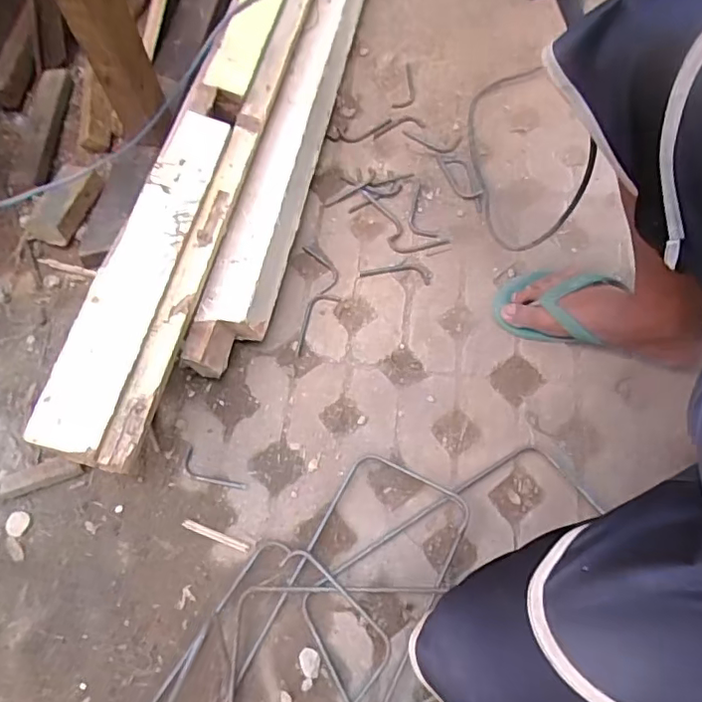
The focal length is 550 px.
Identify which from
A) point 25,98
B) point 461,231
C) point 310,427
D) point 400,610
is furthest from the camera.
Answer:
point 25,98

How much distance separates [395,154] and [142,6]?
493 millimetres

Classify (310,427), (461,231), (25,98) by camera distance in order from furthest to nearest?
(25,98)
(461,231)
(310,427)

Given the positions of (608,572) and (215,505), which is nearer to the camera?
(608,572)

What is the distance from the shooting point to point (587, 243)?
0.819 metres

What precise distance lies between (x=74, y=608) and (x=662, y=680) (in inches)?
23.97

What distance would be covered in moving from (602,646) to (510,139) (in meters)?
0.747

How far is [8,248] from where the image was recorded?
842 millimetres

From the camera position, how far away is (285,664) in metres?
0.626

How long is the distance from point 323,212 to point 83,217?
1.234 feet

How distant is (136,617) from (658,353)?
70.9cm

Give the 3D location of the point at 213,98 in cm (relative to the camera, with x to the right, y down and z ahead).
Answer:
(-19.5, -35.6, 77.2)

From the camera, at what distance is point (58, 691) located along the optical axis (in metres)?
0.618

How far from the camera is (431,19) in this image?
1.007 meters

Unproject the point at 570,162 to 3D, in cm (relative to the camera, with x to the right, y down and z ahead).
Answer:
(34.2, -29.4, 86.7)

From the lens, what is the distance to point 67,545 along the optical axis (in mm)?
675

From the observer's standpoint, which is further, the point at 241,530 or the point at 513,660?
the point at 241,530

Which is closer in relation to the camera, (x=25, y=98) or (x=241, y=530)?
(x=241, y=530)

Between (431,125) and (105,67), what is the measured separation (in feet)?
1.619

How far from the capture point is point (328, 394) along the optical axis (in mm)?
749

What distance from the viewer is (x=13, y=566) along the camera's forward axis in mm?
665

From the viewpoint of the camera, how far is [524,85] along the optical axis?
918 millimetres

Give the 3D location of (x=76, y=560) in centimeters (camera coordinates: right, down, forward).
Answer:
(-33.7, 25.6, 66.9)
